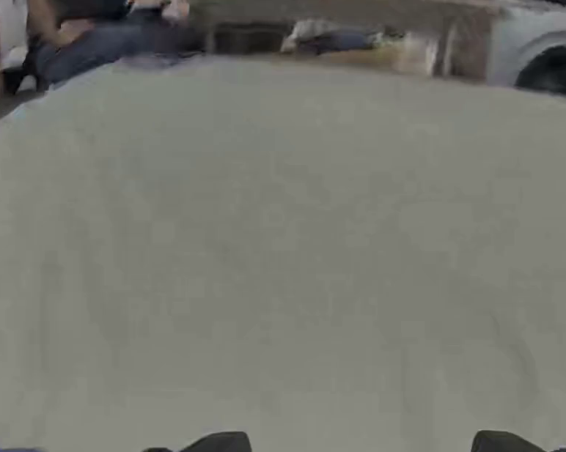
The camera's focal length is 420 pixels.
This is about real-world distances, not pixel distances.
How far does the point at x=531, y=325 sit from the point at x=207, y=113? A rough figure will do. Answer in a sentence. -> The distance separating the point at x=207, y=113 and the point at x=531, y=325 is roughly 55 cm.
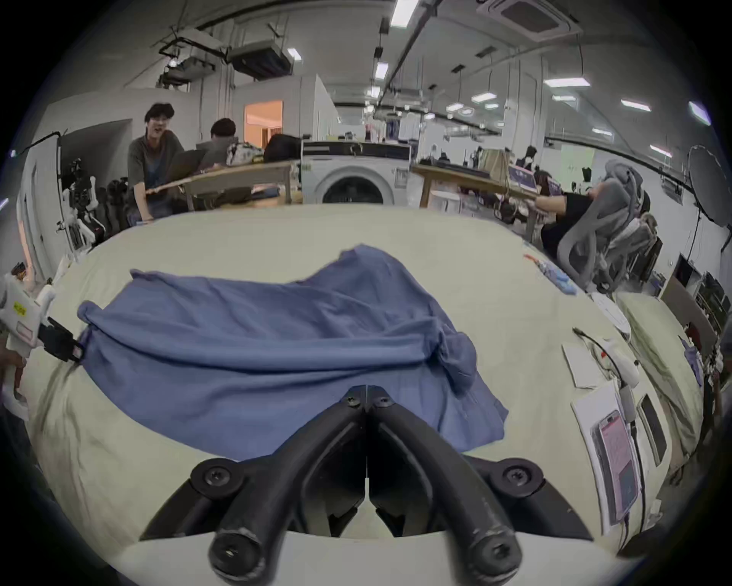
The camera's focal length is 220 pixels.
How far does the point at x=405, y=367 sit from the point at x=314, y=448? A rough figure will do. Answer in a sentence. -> The distance separating the point at x=314, y=448 and the point at x=405, y=367 is roughly 17 cm.
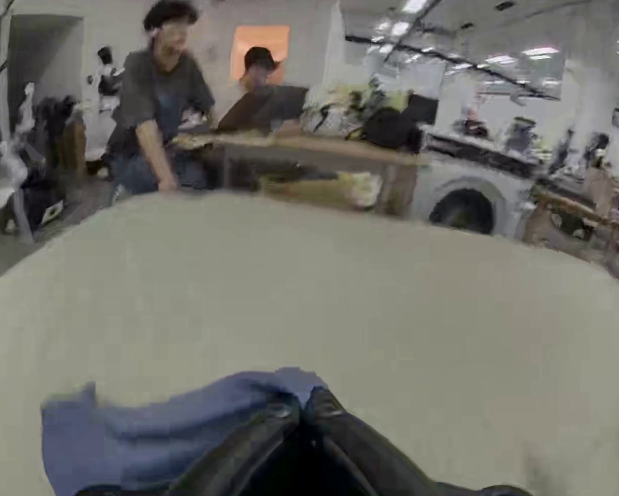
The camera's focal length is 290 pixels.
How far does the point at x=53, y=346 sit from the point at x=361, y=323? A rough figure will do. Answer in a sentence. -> The distance separating the point at x=361, y=323 and the point at x=53, y=346 is roughly 51 cm.
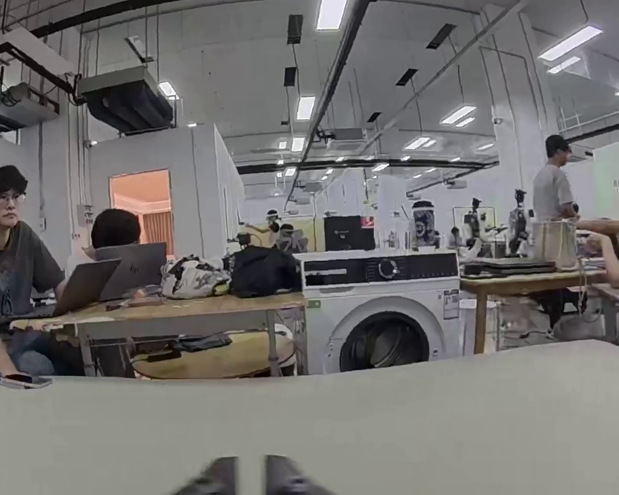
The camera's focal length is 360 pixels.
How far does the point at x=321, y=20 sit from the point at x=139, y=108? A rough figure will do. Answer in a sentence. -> The distance separating the point at x=139, y=108 and the point at x=321, y=20 is roughly 292 cm.
